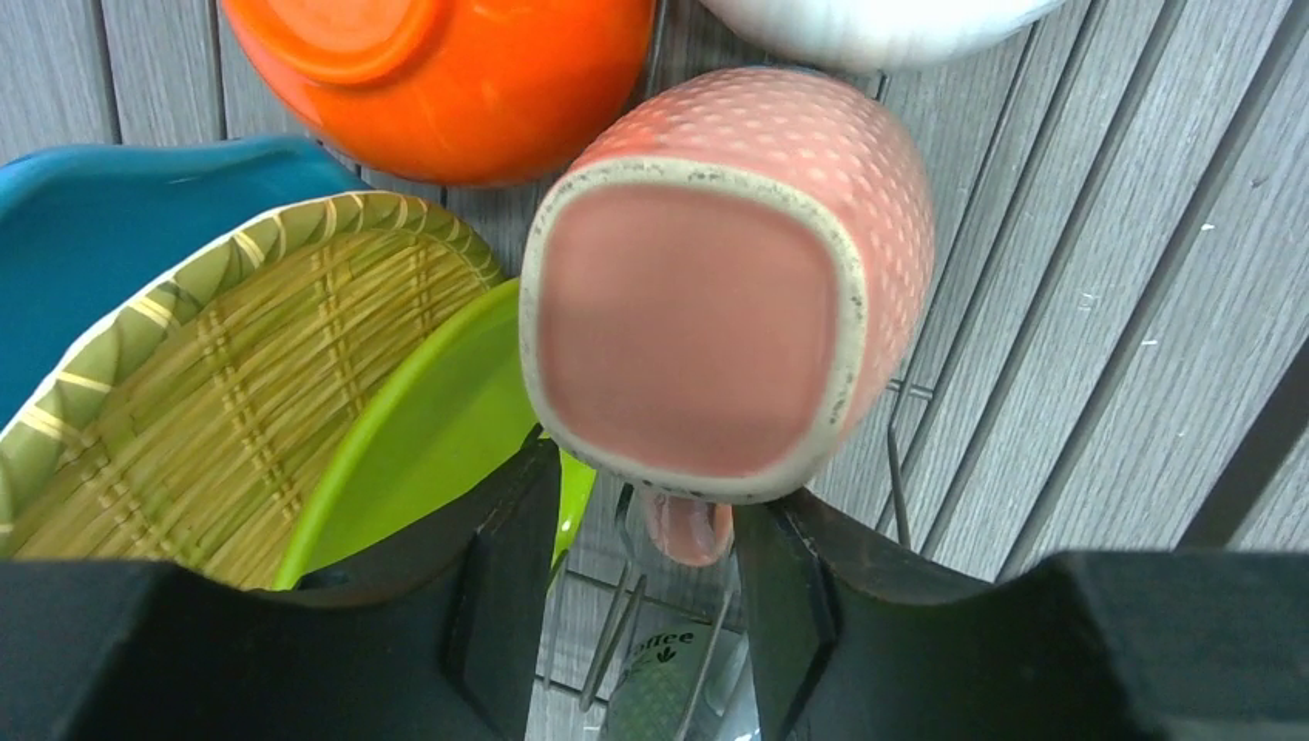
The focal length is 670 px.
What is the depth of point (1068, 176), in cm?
18.6
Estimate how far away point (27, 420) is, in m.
0.092
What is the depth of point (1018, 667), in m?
0.039
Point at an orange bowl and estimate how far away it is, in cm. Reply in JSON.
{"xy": [460, 91], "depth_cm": 14.6}
